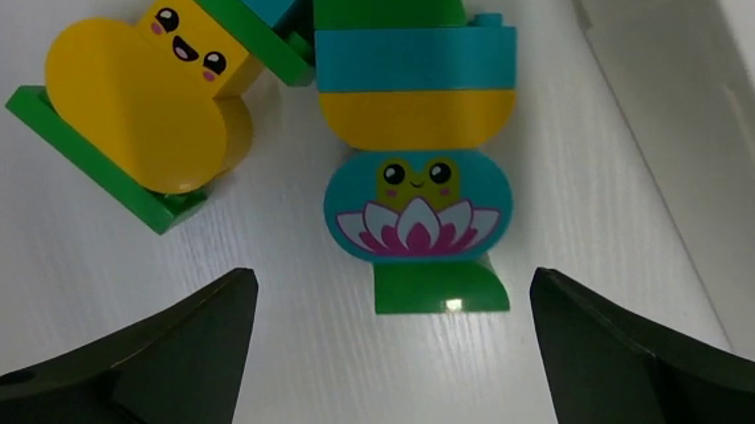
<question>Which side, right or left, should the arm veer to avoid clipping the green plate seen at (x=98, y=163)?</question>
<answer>right</answer>
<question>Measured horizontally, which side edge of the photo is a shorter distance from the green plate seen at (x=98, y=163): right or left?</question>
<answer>left</answer>
